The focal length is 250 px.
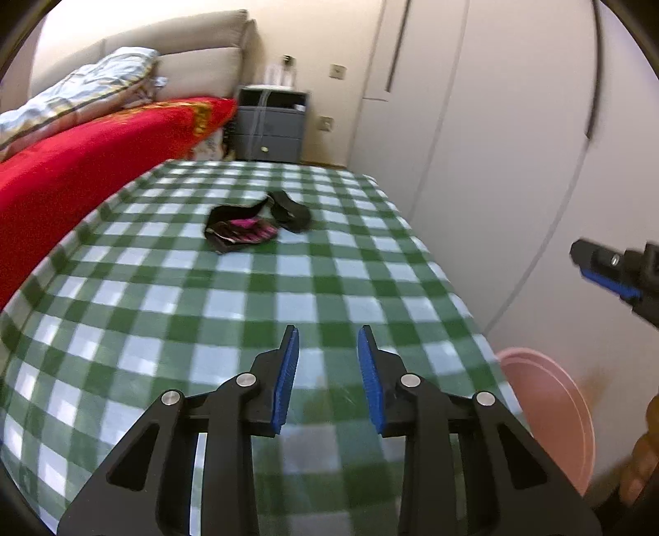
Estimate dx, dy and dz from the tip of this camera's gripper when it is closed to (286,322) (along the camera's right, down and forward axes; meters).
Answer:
(-0.034, 0.007, 0.063)

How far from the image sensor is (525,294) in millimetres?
341

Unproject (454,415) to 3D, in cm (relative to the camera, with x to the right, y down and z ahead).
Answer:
(3.7, 4.3, 5.9)

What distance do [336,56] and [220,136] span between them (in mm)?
876

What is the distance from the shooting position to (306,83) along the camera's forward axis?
1.167 m

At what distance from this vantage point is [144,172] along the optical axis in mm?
362

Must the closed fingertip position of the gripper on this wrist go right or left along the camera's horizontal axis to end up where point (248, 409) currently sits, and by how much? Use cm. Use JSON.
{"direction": "left", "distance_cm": 2.4}

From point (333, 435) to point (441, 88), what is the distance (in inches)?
31.93

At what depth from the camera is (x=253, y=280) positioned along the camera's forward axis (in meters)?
0.224

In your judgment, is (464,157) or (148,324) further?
(464,157)

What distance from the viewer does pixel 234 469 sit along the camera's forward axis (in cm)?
4.1

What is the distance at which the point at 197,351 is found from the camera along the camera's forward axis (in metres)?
0.155

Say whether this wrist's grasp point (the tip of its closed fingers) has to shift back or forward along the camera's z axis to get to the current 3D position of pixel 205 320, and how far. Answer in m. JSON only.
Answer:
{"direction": "forward", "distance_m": 0.046}

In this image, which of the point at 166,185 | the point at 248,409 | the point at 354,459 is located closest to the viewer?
the point at 248,409

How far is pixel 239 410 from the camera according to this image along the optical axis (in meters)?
0.062

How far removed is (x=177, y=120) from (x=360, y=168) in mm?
954

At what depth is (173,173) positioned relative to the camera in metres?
0.409

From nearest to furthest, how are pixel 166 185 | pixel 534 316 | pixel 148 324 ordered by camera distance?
pixel 148 324
pixel 534 316
pixel 166 185

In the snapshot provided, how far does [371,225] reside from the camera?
0.356 metres

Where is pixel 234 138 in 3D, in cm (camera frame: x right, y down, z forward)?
(-43.8, -59.5, 99.3)

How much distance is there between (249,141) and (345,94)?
0.677m

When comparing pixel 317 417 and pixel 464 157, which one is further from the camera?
pixel 464 157

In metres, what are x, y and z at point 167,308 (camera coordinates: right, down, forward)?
(-0.134, 0.032, 0.175)

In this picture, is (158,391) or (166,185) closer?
(158,391)

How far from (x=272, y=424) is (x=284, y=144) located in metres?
1.199

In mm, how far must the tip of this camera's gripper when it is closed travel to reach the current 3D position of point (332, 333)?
64

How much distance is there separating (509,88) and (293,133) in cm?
93.9
